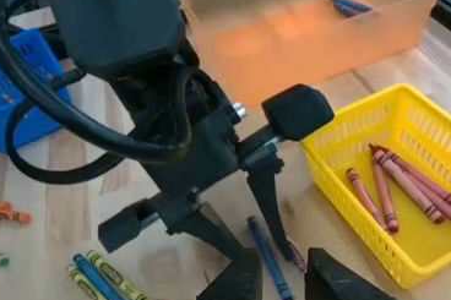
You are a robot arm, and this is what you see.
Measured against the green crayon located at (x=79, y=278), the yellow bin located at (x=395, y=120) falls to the right in the image.
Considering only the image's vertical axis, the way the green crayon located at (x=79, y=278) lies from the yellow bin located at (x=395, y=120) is down.
